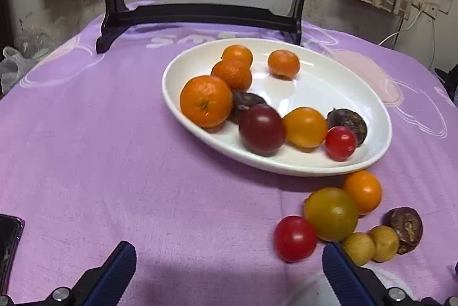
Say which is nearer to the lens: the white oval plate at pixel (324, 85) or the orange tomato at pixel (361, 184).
the orange tomato
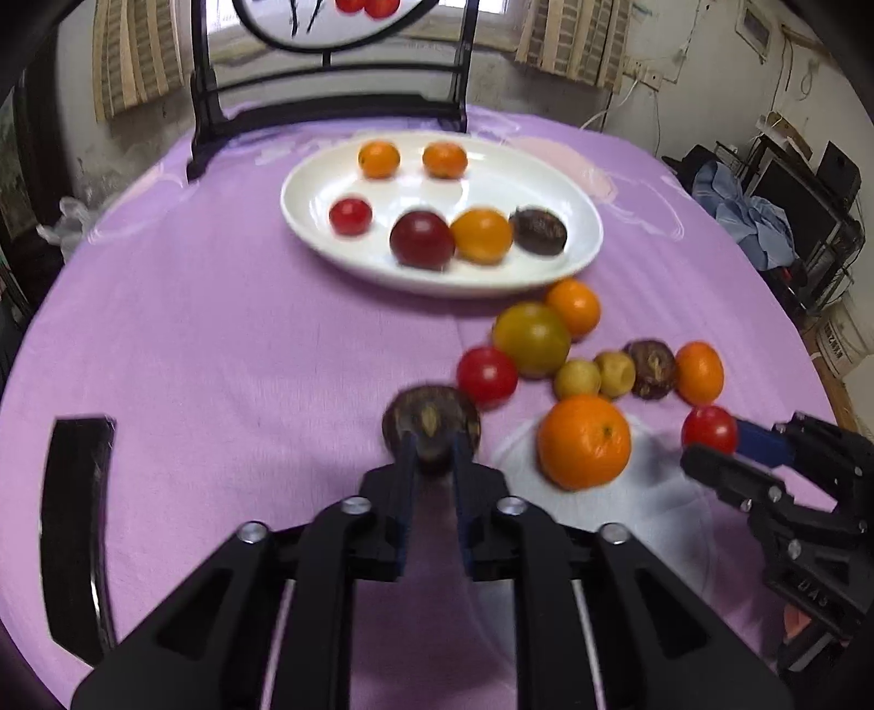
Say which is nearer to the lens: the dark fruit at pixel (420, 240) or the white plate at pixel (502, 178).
the dark fruit
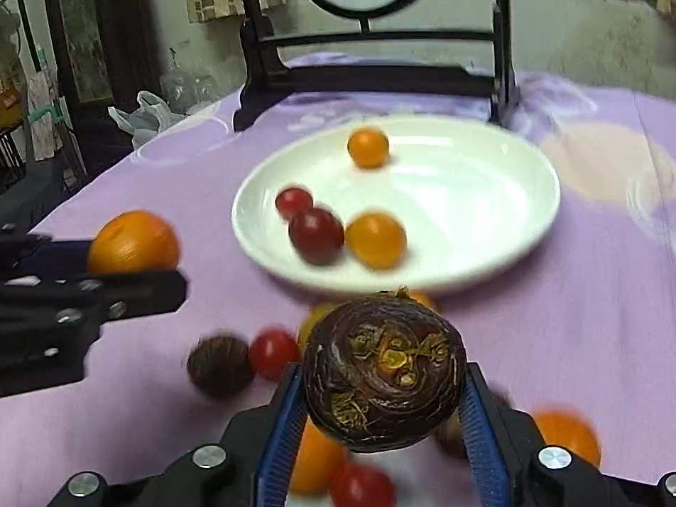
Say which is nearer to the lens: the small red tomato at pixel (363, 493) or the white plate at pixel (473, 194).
the small red tomato
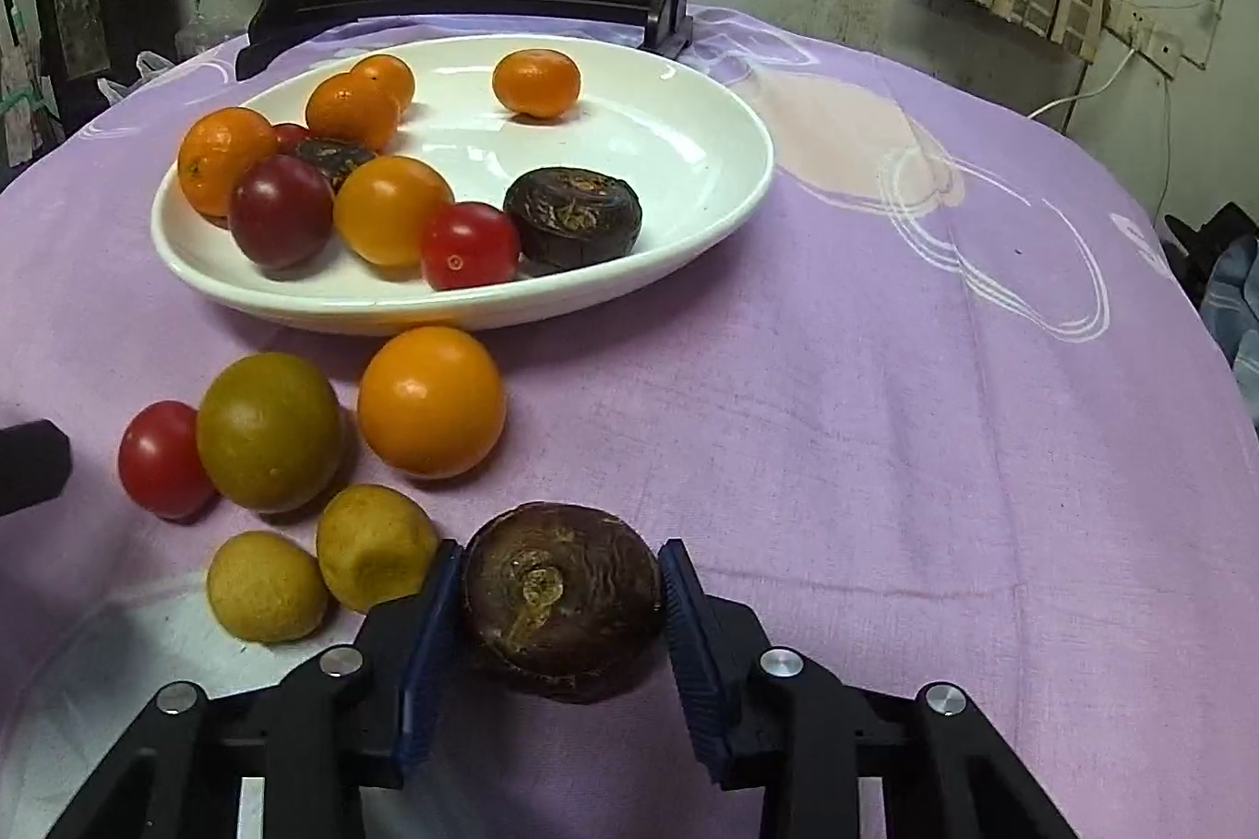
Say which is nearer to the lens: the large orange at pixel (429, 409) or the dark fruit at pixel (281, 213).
the large orange
